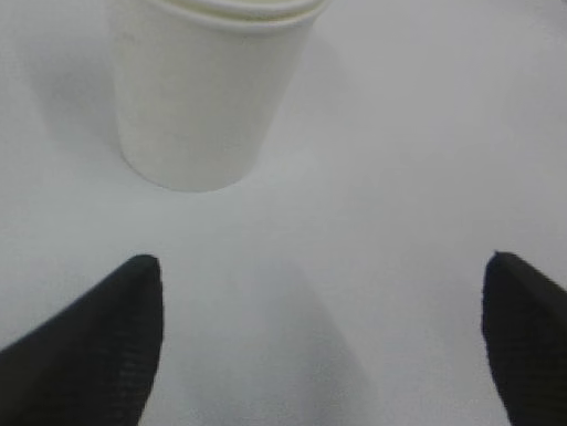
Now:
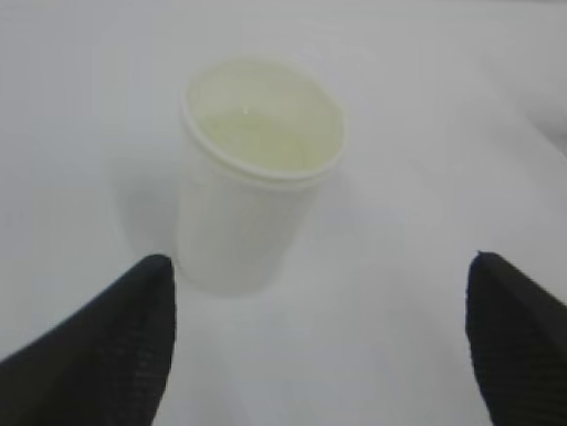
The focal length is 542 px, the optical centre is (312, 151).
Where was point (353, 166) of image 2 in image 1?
[340, 34]
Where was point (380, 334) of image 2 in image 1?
[393, 226]
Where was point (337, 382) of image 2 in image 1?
[347, 286]
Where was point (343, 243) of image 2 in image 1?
[337, 124]
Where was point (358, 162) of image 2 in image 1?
[346, 29]
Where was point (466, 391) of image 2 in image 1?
hidden
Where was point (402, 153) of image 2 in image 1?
[397, 17]
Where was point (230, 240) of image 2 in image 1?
[192, 118]
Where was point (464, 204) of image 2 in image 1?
[474, 71]
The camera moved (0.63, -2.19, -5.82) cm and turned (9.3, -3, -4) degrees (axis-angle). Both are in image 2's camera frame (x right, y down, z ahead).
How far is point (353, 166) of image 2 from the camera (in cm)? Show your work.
Match in image 1: (340, 34)
Lens distortion: small
With the camera's turn undone = (340, 34) rotated by (-9.3, 3, 4) degrees = (373, 127)
Parallax in y = 127 − 166 = -39 px
Pixels from centre = 127 − 151 = -24 px
Depth = (focal length × move down − pixels from centre × move ahead) / parallax = (542 × (-2.19) − (-24) × (-5.82)) / (-39) = (-1186.98 − 139.68) / (-39) = -1326.66 / (-39) = 34.0 cm
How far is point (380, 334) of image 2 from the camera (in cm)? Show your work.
Match in image 1: (393, 226)
Lens distortion: small
With the camera's turn undone = (393, 226) rotated by (-9.3, 3, 4) degrees = (417, 327)
Parallax in x = 417 − 380 = 37 px
Pixels from centre = 417 − 312 = 105 px
Depth = (focal length × move right − pixels from centre × move ahead) / parallax = (542 × 0.63 − 105 × (-5.82)) / 37 = (341.46 − (-611.1)) / 37 = 952.56 / 37 = 25.7 cm
